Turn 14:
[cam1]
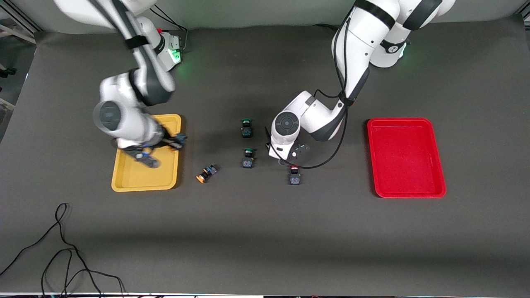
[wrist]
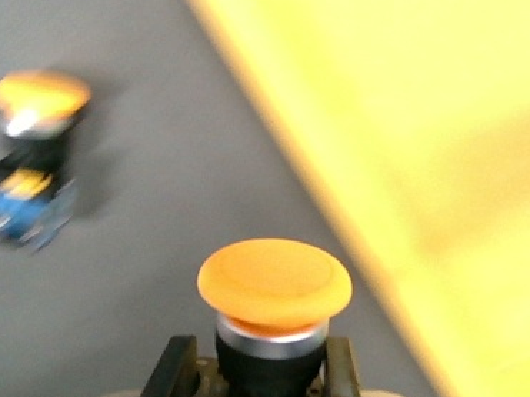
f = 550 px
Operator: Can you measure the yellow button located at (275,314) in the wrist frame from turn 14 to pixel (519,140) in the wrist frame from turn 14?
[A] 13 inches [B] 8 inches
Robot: [B]
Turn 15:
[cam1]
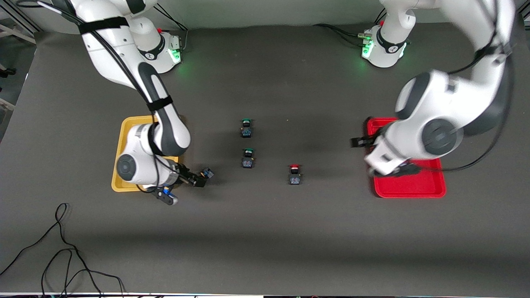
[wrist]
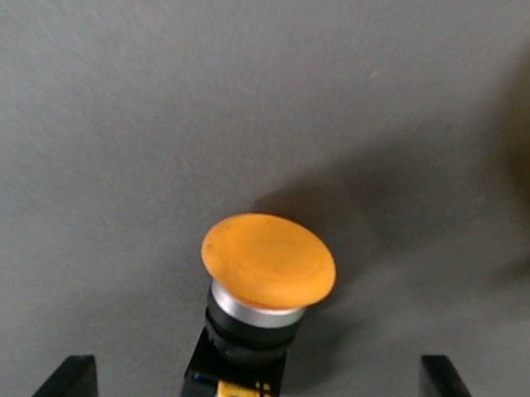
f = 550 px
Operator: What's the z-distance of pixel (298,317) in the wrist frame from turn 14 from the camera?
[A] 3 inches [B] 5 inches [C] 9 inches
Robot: [B]
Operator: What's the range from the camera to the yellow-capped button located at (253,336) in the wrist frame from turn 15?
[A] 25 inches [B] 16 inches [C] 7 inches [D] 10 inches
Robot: [C]
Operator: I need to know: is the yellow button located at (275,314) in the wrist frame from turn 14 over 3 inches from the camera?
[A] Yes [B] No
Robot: [A]
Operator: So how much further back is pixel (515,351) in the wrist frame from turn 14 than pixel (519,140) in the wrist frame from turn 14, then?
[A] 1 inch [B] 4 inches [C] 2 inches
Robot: [C]
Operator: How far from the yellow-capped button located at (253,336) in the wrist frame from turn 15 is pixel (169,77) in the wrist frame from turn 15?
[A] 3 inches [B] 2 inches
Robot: [A]
